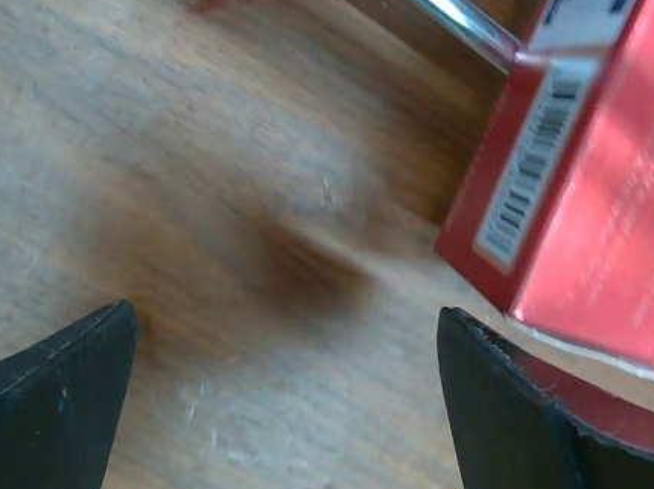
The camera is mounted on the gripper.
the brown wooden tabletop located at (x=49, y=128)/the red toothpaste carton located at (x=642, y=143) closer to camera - The red toothpaste carton
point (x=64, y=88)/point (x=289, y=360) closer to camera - Point (x=64, y=88)
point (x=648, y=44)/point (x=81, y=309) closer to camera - Point (x=648, y=44)
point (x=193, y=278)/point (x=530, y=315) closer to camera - Point (x=530, y=315)
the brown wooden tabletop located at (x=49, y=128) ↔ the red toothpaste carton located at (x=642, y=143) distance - 14cm
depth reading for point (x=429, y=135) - 17cm
